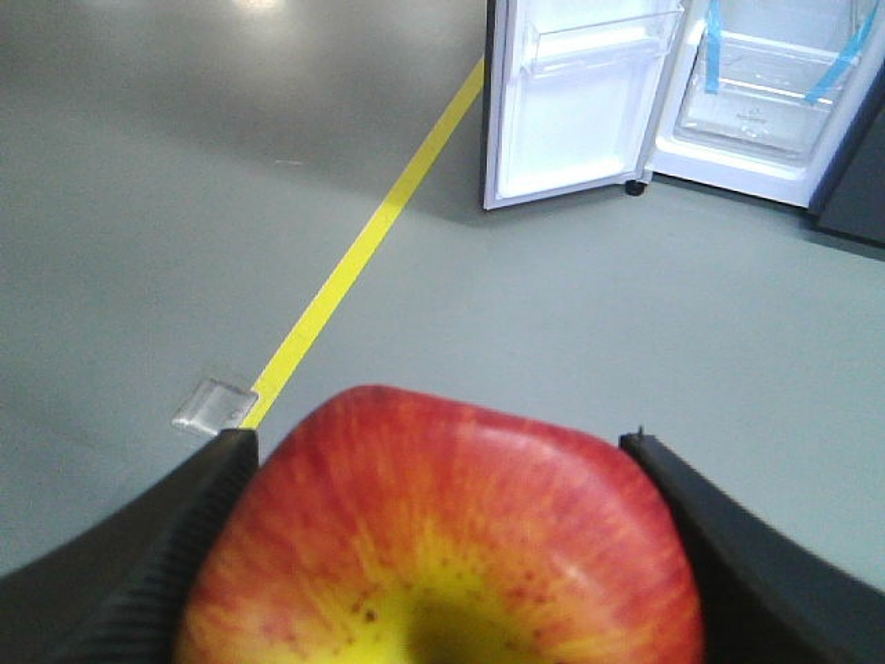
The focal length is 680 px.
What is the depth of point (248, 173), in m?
1.728
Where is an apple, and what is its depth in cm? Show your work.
Position in the image: (416, 529)
Edge pixels: (227, 524), (672, 524)
Span in pixels = 672 - 227 = 445 px
Physical span ≈ 5.9 cm
Depth = focal length · physical span / span in pixels = 680 · 5.9 / 445 = 9.0 cm
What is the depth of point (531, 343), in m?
1.368
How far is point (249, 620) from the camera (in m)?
0.080
